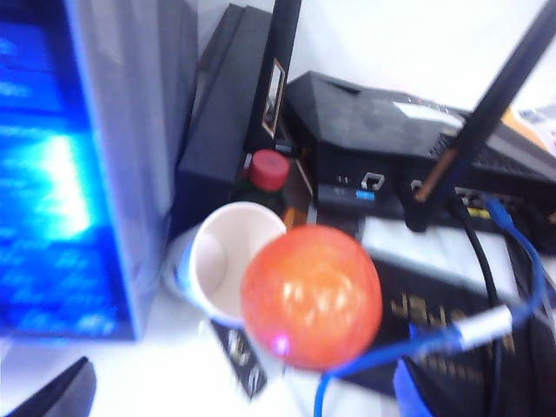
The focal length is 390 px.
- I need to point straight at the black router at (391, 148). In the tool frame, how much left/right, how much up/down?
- 88 millimetres to the right, 40 millimetres down
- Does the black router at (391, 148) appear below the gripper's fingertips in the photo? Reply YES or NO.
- NO
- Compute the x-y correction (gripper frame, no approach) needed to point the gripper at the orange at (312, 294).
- 21 millimetres to the right, 51 millimetres down
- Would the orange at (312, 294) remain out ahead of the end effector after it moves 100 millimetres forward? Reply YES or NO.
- NO
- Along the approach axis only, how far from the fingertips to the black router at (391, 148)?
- 226 millimetres
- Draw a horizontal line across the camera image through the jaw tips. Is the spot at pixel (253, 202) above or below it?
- above
